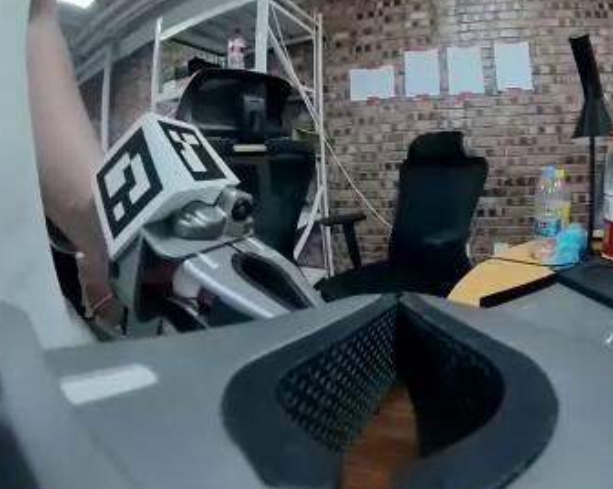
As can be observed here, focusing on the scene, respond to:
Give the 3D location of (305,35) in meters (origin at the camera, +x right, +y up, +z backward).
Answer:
(-0.088, 1.316, -1.482)

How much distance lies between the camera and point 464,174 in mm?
1051

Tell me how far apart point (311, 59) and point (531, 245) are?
5.493ft

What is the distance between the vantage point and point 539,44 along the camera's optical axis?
33.63 inches

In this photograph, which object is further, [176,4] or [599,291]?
[176,4]

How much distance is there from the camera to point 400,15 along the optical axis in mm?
1195

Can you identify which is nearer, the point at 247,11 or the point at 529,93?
the point at 529,93

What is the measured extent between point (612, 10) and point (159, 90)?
285.8 cm

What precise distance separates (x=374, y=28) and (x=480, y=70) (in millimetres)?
716

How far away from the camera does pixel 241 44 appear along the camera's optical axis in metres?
1.324

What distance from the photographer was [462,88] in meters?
1.185

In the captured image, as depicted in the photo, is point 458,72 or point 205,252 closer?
point 205,252

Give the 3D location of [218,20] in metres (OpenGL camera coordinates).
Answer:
(-0.600, 1.200, -1.285)

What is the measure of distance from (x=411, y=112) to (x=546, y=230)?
119.6cm

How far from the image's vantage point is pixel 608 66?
0.674 meters

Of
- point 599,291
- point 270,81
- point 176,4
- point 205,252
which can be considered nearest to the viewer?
point 205,252

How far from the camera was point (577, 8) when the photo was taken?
24.86 inches

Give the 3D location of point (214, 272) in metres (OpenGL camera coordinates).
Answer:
(-0.055, -0.018, -0.175)

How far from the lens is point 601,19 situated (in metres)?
0.576

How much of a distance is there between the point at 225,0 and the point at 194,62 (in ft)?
3.480

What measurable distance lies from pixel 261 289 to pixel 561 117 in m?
1.695

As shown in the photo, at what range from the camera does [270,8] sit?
1098 mm

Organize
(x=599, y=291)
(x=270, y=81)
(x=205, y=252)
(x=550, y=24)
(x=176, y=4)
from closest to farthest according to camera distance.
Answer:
(x=205, y=252), (x=599, y=291), (x=270, y=81), (x=550, y=24), (x=176, y=4)
